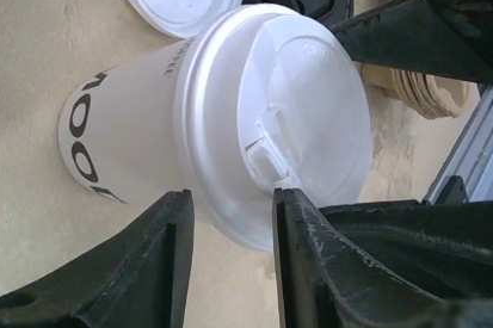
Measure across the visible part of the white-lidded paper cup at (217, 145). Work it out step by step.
Actual size ≈ 11.6 cm
Edge pixels: (109, 197), (359, 79)
Apparent size = √((359 - 109)² + (197 - 79)²) = 276 px
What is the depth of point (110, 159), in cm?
20.0
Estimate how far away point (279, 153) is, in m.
0.16
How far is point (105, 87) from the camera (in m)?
0.21
